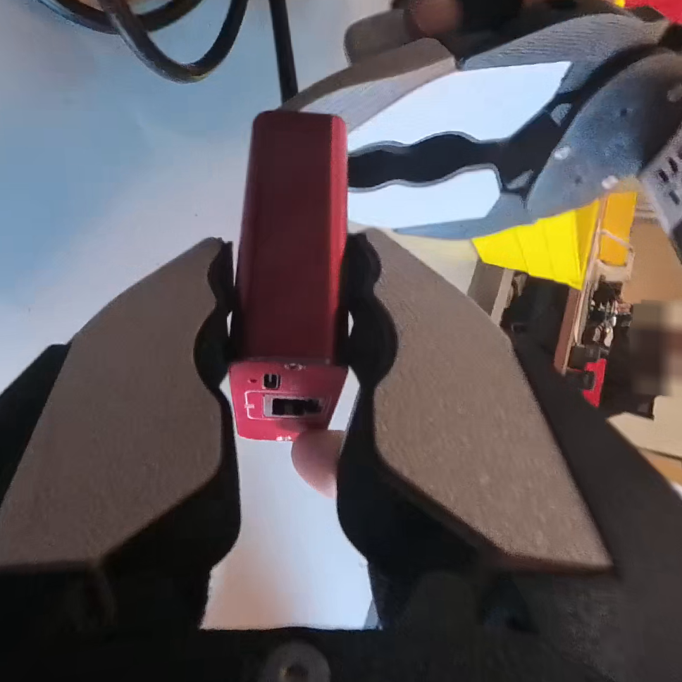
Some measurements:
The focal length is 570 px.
Seen from the camera, the spot at (92, 32) lies at a depth of 15 centimeters.
With the spot at (456, 430) set to zero depth, the spot at (605, 76) sits at 10 centimeters.
The spot at (90, 16) is at a depth of 14 centimeters.
